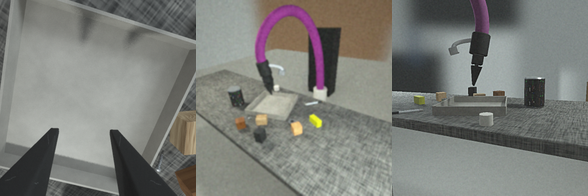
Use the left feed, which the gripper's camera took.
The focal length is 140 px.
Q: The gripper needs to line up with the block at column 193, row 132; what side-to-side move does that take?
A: Right: 0.141 metres.
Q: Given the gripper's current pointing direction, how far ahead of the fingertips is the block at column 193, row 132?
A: 0.045 metres.
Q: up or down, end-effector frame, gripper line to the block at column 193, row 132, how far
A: Down: 0.040 metres.
